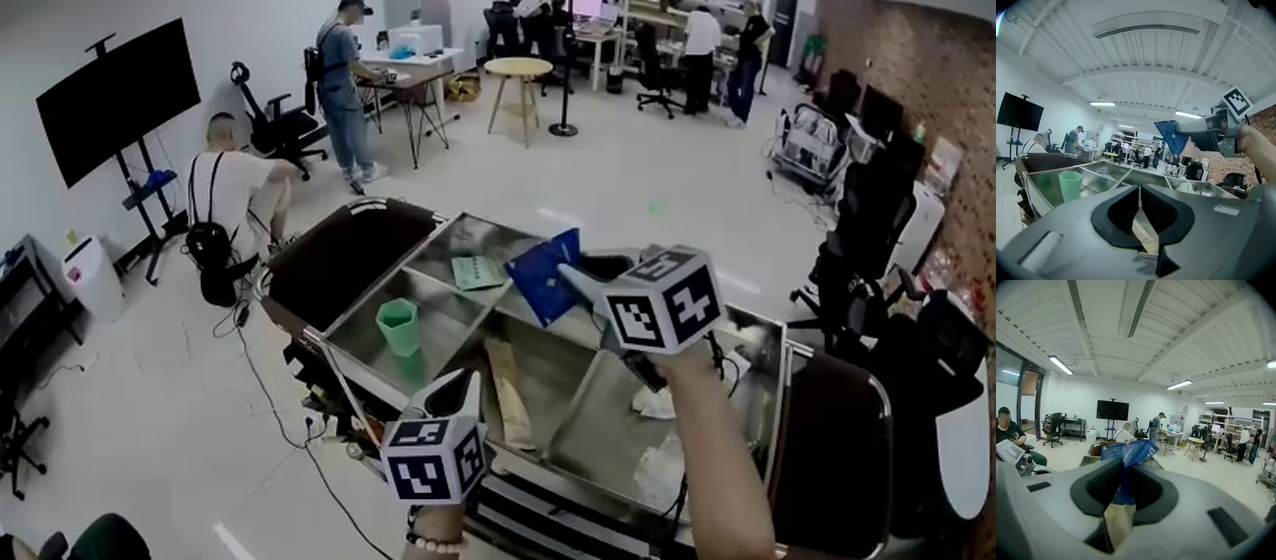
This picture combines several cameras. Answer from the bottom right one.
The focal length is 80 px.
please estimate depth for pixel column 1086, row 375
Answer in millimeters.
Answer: 2825
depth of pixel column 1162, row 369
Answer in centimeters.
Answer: 243.5
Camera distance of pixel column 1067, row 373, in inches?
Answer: 100.1
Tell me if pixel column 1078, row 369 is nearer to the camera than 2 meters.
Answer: Nope.
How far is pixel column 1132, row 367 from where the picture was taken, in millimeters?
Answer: 2502
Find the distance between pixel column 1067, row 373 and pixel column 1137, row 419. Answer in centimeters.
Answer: 375.0
